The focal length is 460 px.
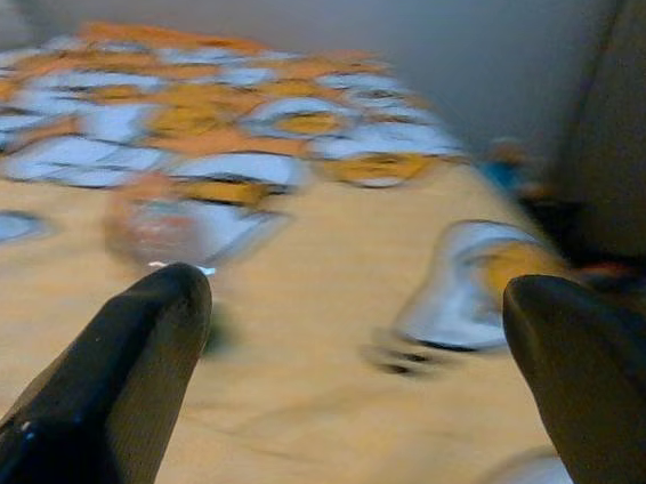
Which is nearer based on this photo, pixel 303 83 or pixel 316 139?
pixel 316 139

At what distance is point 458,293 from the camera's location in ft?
1.081

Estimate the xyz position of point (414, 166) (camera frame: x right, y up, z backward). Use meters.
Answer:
(0.106, 0.087, -0.540)

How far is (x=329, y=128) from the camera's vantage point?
67.1 cm

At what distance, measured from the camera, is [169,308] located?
79 millimetres

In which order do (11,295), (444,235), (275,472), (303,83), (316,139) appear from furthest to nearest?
1. (303,83)
2. (316,139)
3. (444,235)
4. (11,295)
5. (275,472)

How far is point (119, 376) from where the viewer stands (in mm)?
62

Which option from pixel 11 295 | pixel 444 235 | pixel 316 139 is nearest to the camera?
pixel 11 295

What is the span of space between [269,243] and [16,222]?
0.743ft

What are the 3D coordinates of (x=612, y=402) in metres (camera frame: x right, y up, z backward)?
(0.043, -0.024, -0.069)

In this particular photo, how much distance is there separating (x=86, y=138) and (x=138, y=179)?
0.647ft

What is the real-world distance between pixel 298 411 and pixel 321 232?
0.183 metres

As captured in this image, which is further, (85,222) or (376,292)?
(85,222)

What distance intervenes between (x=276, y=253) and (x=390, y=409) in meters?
0.163

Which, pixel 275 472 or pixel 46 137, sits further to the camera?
pixel 46 137

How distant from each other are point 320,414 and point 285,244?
0.165 meters

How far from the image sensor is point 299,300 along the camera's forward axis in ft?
1.059

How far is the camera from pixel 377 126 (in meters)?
0.692

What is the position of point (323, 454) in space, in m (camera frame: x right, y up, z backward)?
(0.000, -0.106, -0.231)

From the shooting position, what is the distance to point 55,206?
1.446 ft

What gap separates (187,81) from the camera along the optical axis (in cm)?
89.8

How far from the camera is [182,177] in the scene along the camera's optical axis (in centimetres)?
50.2

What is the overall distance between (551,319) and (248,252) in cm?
30.2
